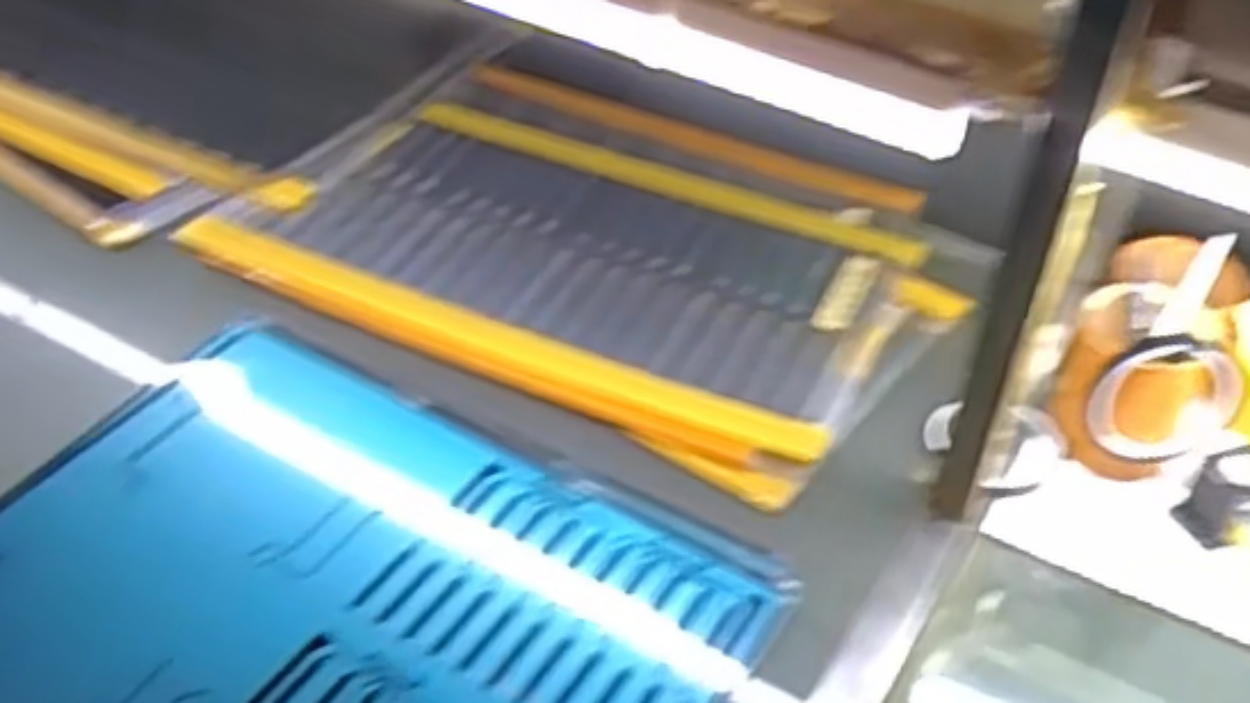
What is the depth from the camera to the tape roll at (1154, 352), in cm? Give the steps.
Edges: (1087, 398), (1241, 398)
Physical span parallel to the image plane ≈ 9.7 cm
Span in pixels = 1241 - 1087 = 154 px
Focal length ≈ 1270 px
Depth = focal length · physical span / span in pixels = 1270 · 9.7 / 154 = 80.0 cm
